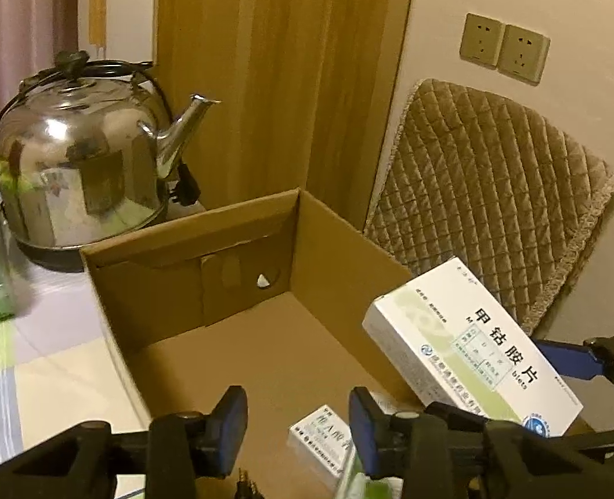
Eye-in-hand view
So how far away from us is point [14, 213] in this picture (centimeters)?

43.9 cm

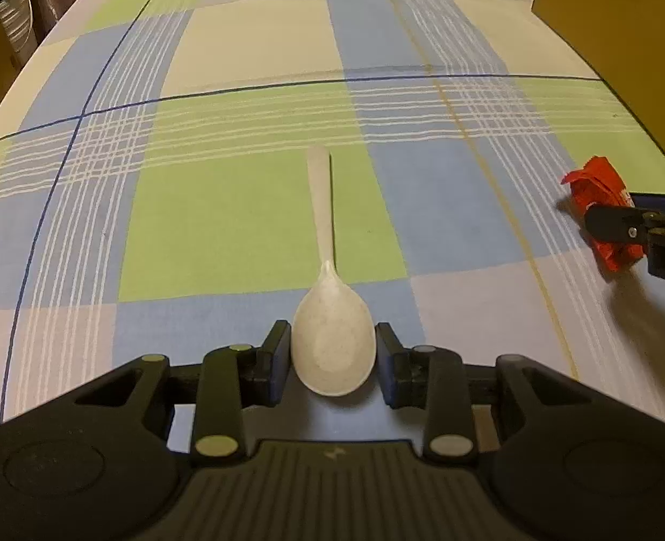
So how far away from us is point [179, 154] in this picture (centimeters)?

24.2 cm

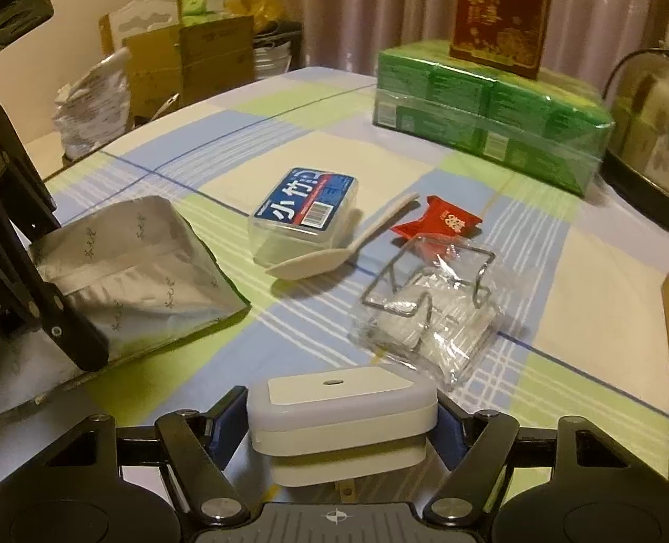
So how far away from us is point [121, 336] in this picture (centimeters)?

17.9 cm

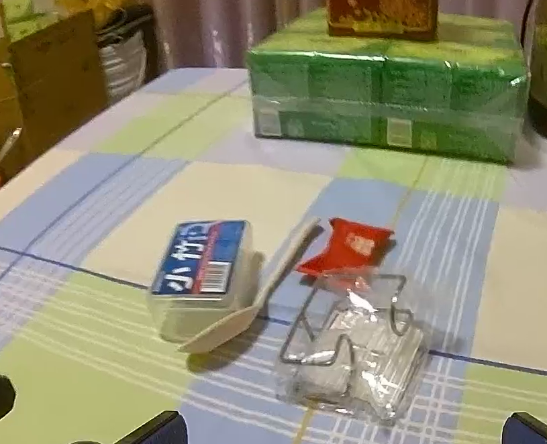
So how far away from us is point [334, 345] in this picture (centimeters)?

28.0 cm

